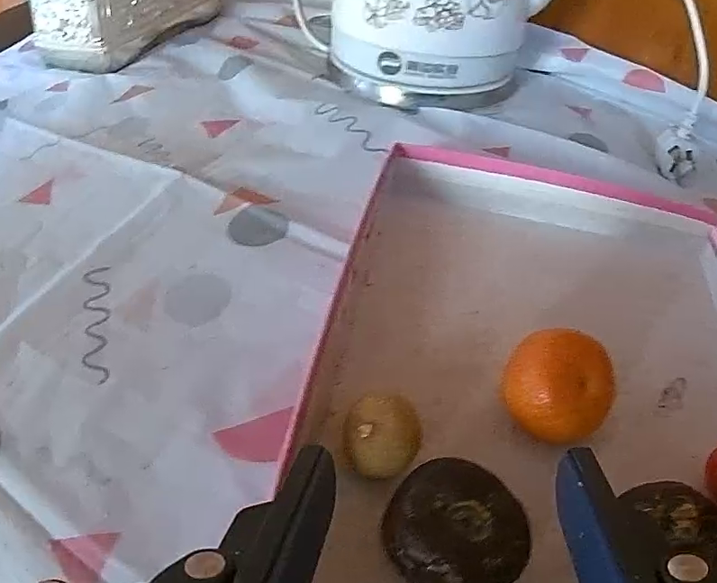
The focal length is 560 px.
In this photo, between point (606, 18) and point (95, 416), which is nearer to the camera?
point (95, 416)

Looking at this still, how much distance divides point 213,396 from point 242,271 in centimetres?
6.8

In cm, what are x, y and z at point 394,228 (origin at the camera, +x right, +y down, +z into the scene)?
(1.7, -3.0, 26.7)

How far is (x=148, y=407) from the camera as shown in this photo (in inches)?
7.62

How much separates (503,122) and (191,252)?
215mm

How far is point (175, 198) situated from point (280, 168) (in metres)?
0.062

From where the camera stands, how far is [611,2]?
1.344ft

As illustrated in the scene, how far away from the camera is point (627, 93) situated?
41.1 cm

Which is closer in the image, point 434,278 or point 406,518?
point 406,518

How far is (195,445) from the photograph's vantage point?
0.184 m

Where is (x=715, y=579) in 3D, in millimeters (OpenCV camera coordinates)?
(52, 44, 62)

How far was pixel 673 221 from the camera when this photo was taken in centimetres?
26.2

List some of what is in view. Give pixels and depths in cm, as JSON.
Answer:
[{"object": "white kettle", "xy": [431, 0], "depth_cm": 32.3}, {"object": "pink-rimmed tray", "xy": [539, 176], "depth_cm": 27.1}]

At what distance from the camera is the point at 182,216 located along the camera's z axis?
0.899ft

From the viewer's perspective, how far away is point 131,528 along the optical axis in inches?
6.22

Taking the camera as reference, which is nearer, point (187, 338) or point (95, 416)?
point (95, 416)

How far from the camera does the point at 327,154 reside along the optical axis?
31.6 cm

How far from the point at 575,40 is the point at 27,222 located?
0.448 meters
